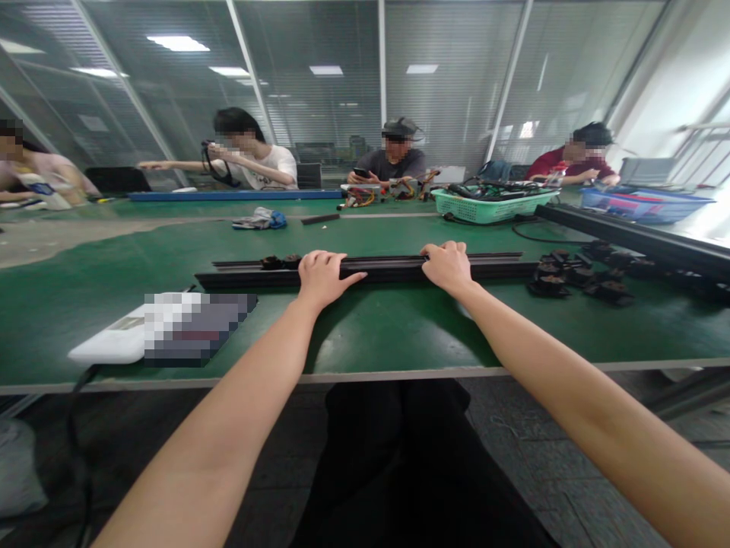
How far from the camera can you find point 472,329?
312 mm

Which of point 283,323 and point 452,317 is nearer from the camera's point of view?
point 283,323

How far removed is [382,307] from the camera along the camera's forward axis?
372 mm

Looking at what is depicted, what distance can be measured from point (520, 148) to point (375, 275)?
6667 millimetres

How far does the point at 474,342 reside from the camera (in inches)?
11.48

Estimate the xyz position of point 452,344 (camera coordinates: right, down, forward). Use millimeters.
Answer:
(114, 121, 292)

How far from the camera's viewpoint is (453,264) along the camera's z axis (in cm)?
35.0

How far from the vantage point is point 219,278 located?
0.45 meters

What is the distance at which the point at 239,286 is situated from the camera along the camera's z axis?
448 millimetres

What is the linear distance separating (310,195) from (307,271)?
1052 mm

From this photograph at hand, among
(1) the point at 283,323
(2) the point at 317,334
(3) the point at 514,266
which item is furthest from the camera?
(3) the point at 514,266

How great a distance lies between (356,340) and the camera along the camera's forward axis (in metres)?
0.32

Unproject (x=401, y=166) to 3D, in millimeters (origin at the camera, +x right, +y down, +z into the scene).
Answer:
(260, -973, 1665)

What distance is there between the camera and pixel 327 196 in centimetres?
127.0

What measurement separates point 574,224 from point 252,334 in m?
0.83

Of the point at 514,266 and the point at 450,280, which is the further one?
the point at 514,266

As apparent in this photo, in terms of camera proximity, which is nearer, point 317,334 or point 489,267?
point 317,334

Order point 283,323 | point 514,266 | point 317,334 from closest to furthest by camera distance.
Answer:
1. point 283,323
2. point 317,334
3. point 514,266

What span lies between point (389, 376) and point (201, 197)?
5.142 feet

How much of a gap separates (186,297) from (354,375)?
0.32 meters

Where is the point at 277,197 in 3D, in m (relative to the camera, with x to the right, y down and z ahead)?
(-0.450, -0.527, 1.316)

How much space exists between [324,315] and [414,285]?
0.17 meters

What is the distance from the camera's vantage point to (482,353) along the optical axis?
0.28 metres
